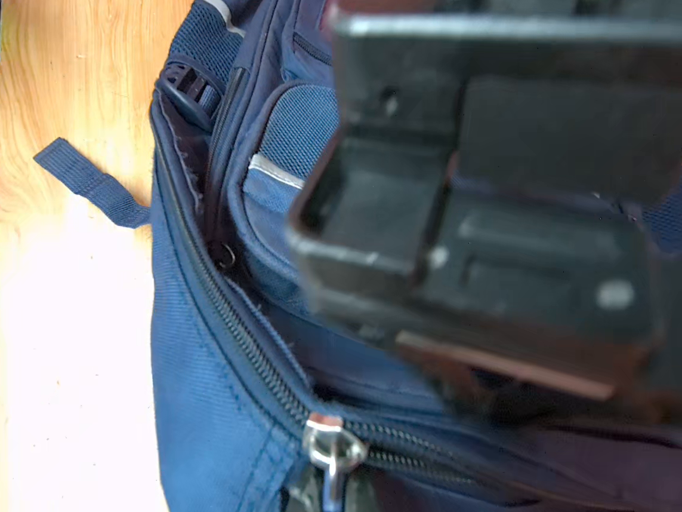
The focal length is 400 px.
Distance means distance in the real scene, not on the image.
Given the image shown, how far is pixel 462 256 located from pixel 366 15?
0.03 metres

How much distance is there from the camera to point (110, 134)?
0.32m

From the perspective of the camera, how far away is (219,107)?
22.0cm

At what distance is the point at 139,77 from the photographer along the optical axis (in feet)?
1.11

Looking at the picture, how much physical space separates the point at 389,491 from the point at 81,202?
0.978ft

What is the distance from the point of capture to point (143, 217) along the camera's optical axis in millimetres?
302

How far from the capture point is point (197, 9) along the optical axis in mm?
238

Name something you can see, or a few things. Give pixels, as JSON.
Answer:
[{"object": "student bag", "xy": [219, 380]}]

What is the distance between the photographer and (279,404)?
0.342ft

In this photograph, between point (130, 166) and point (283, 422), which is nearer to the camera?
point (283, 422)

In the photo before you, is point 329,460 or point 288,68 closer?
point 329,460

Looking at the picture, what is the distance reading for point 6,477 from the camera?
24.0 cm

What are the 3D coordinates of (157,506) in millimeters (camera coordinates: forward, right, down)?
(253, -117, 149)

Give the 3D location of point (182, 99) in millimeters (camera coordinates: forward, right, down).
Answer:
(221, -88, -81)

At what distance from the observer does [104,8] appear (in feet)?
1.15

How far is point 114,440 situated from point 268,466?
0.676 feet

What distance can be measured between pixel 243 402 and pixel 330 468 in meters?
0.04

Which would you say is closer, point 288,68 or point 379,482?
point 379,482
